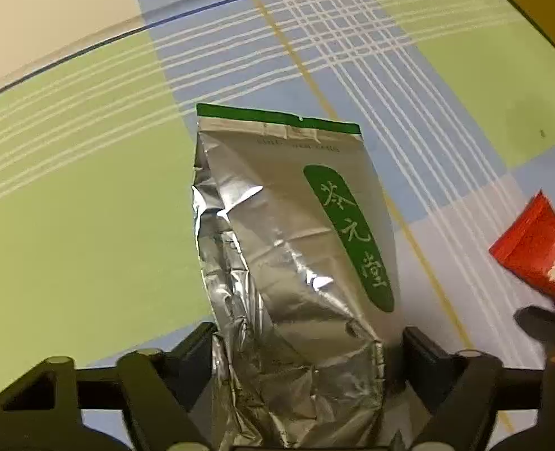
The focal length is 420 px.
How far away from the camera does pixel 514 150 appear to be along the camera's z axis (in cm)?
20.8

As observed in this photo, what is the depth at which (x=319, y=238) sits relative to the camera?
133mm

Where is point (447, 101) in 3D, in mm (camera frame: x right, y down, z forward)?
(95, -71, 216)

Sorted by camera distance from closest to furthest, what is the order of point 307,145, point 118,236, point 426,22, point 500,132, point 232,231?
point 232,231, point 307,145, point 118,236, point 500,132, point 426,22

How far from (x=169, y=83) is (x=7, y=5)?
0.167 metres

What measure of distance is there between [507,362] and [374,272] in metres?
0.095

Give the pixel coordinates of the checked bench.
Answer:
(56, 212)

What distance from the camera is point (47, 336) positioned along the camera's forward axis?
0.536ft

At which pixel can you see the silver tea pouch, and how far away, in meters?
(297,268), 0.127 meters

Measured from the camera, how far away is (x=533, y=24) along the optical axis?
0.823ft

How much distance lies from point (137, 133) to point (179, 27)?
0.251 feet

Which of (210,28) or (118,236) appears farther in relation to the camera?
(210,28)

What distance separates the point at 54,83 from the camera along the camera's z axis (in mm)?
208

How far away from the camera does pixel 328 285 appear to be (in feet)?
0.409

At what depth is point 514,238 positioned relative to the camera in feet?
0.592

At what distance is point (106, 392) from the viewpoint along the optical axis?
0.290 ft

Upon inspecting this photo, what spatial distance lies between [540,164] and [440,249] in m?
0.091

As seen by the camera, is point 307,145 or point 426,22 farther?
point 426,22

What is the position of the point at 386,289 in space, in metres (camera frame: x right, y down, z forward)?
(0.036, 0.021, 0.134)
